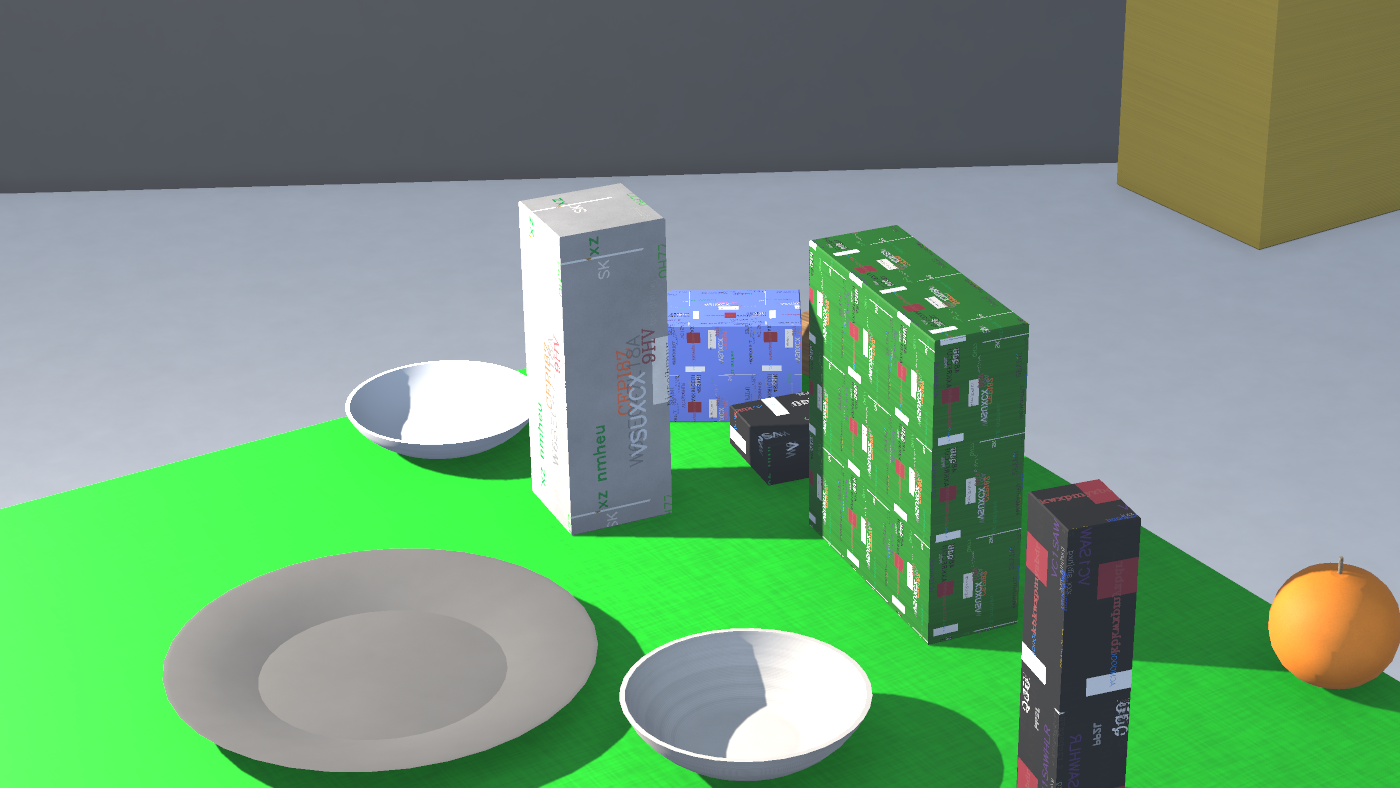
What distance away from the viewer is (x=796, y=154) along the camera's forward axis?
15.737 ft

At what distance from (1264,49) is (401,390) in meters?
2.71

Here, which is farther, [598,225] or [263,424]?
[263,424]

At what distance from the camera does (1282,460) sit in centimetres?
377.0

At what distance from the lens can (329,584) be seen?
166.0 cm

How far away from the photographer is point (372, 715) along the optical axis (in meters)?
1.54

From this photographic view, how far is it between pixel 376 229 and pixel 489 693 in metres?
3.10

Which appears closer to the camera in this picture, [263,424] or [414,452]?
[414,452]

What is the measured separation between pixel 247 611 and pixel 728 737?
0.32 m

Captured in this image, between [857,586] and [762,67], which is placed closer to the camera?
[857,586]

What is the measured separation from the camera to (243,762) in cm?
150.5

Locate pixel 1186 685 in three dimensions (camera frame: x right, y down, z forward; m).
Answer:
(0.279, 0.167, 1.562)

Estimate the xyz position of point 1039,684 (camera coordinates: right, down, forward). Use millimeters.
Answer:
(176, 150, 1410)

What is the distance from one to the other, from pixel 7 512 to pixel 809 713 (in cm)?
57.9

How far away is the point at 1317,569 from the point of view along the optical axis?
5.072 feet

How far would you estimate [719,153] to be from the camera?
4791 millimetres

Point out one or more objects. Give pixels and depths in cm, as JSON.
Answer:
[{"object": "box", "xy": [917, 430], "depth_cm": 156.5}]

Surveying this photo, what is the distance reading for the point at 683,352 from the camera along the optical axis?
1.86 meters
